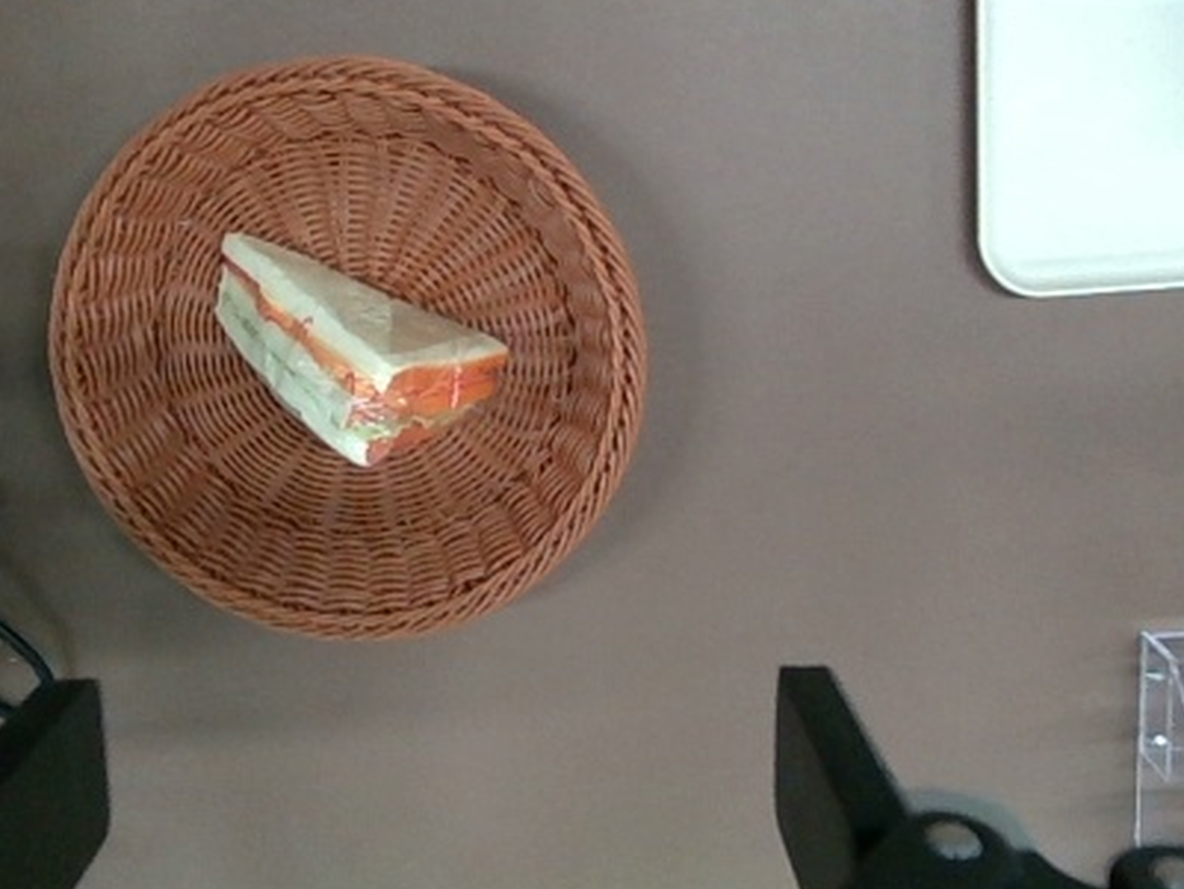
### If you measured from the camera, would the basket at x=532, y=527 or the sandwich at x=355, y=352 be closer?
The sandwich, by the look of it.

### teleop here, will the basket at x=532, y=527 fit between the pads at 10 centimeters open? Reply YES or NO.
NO

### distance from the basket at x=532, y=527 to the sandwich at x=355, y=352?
Around 15.4 centimeters, point to point.

